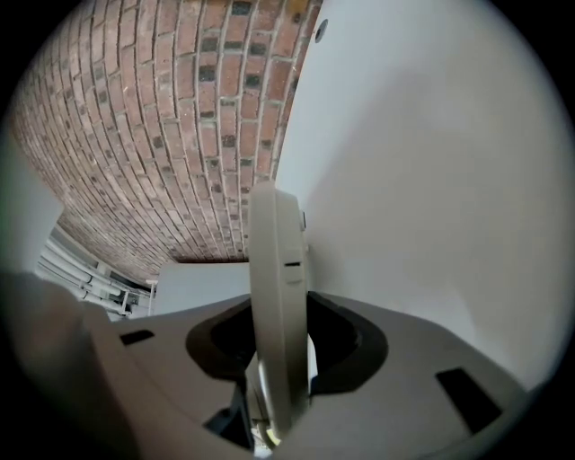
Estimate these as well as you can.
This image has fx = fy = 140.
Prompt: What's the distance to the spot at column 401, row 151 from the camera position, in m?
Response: 0.078 meters.

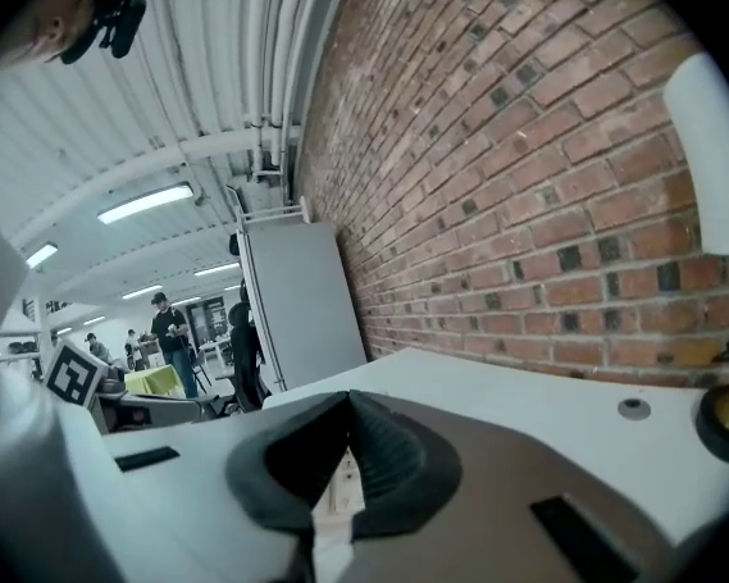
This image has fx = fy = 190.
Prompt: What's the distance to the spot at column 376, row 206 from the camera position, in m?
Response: 0.785 meters.

